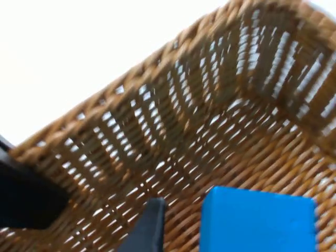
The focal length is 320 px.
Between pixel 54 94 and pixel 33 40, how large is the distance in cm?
9.8

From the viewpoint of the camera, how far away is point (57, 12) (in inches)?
17.72

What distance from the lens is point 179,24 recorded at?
16.83 inches

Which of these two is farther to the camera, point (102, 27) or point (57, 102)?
point (102, 27)

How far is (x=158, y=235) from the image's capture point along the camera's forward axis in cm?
8.7

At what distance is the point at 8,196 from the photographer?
0.464 ft

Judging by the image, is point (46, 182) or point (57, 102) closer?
point (46, 182)

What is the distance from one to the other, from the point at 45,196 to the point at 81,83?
0.258 m

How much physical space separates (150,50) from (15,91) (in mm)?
172

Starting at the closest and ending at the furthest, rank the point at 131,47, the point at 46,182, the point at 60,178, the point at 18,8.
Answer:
the point at 46,182 → the point at 60,178 → the point at 131,47 → the point at 18,8

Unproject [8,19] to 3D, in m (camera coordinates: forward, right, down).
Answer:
(0.450, -0.220, -0.161)

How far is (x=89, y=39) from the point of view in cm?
42.4

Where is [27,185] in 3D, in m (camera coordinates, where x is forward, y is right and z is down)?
(0.145, -0.063, 0.023)

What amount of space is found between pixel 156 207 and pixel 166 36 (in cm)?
34.9

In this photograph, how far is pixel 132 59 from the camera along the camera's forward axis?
40.4 centimetres

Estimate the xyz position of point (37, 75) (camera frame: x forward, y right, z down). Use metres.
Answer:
(0.400, -0.161, -0.074)

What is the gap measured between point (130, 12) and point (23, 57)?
15.4cm

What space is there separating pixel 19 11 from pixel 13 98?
151 mm

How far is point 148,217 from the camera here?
9.6 cm

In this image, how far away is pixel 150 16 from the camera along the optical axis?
0.438 meters

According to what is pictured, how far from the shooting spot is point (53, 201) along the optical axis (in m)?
0.161

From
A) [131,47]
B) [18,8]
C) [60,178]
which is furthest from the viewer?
[18,8]
